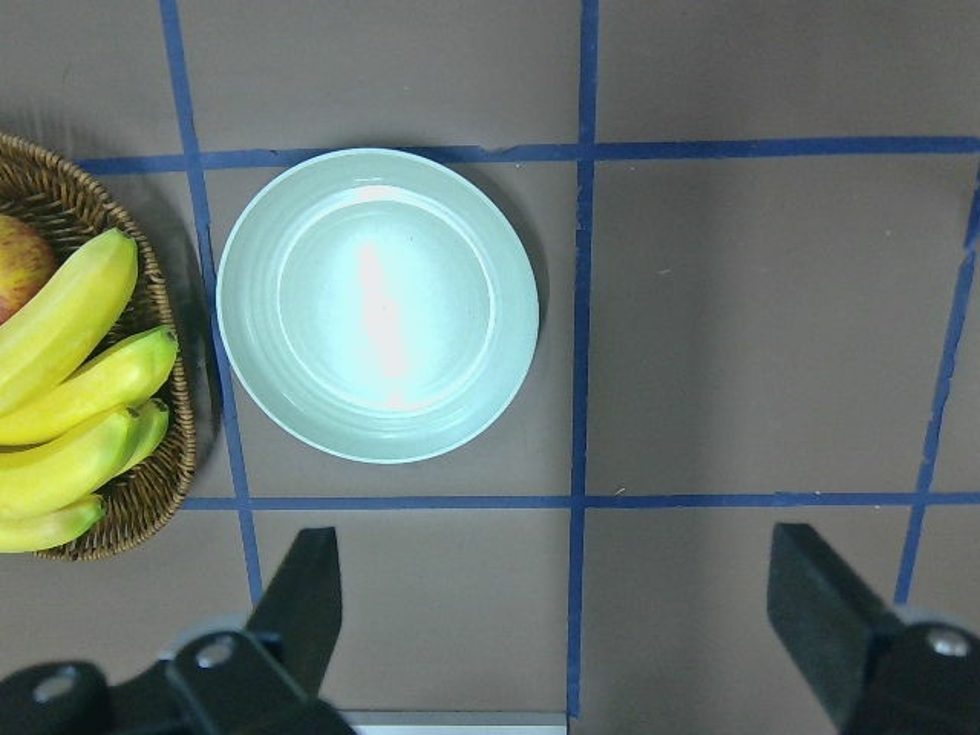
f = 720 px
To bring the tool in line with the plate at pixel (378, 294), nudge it left.
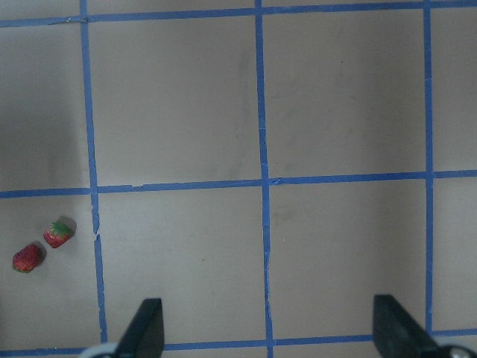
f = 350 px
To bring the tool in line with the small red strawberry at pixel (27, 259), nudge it left.
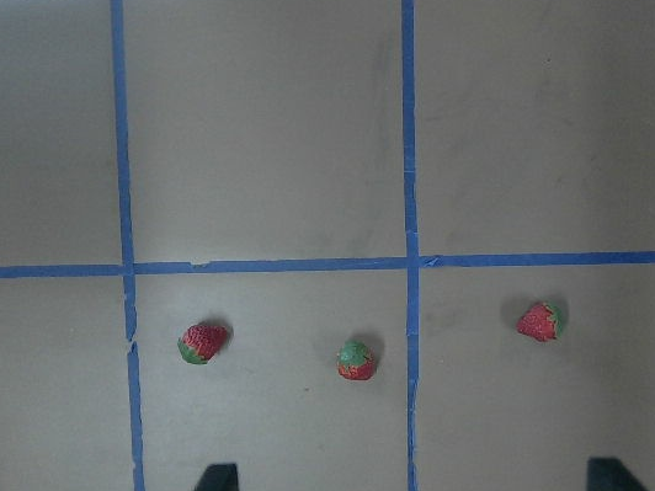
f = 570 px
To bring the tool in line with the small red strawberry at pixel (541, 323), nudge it right.
